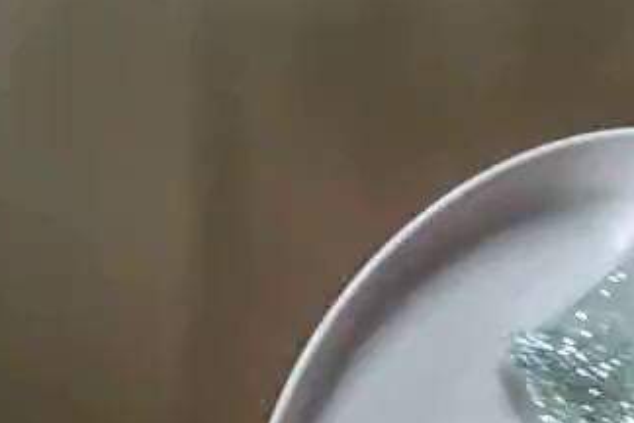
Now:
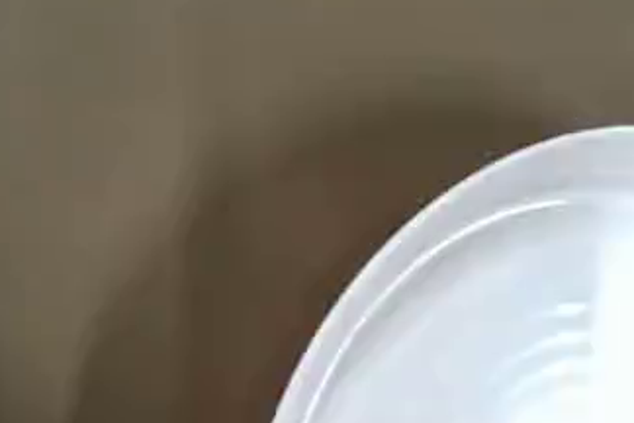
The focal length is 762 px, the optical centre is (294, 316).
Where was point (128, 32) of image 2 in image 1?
out of view
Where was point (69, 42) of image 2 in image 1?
out of view
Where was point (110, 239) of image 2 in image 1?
[109, 172]
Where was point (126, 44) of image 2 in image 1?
out of view
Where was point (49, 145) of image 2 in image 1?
[39, 67]
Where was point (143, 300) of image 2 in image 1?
[148, 240]
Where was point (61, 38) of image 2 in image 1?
out of view
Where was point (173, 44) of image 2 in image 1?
out of view
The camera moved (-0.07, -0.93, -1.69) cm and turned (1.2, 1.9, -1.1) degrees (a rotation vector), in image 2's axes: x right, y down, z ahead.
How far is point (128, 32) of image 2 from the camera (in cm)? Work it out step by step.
Match in image 1: out of view, so can't triangulate
Estimated depth ~ 16.1 cm
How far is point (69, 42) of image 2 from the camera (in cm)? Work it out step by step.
Match in image 1: out of view, so can't triangulate
Estimated depth ~ 15.8 cm
